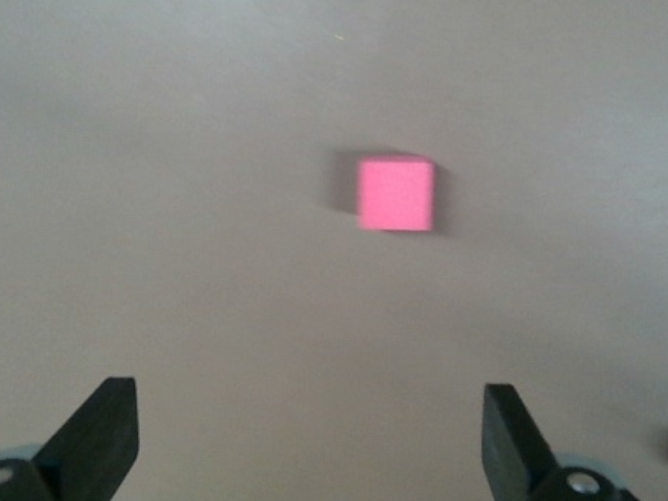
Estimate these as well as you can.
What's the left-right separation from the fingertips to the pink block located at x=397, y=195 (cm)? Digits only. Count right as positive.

5.2

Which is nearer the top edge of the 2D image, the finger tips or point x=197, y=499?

the finger tips

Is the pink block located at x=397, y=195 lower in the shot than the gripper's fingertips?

no

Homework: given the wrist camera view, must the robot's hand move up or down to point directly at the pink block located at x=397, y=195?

up

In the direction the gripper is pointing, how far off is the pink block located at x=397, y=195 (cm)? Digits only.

34.7

